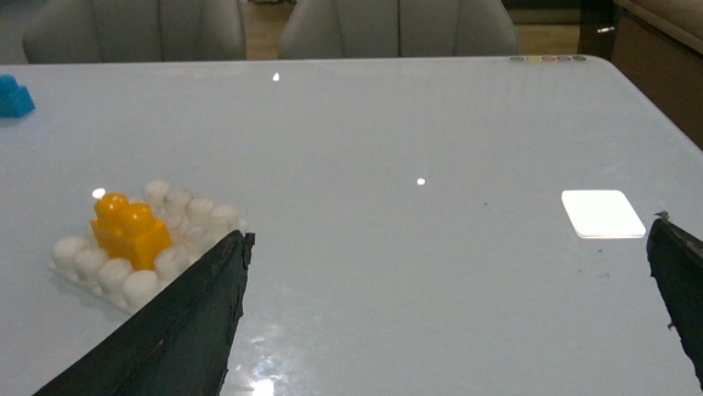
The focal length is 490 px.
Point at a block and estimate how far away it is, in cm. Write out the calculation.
Location: (17, 103)
Edges: (17, 83), (17, 117)
Span in pixels = 117 − 83 = 34 px
True span ≈ 5.0 cm
Depth = focal length × true span ÷ span in pixels = 490 × 5.0 ÷ 34 = 72.1 cm
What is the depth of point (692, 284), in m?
0.085
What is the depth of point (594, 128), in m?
0.665
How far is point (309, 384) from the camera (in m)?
0.350
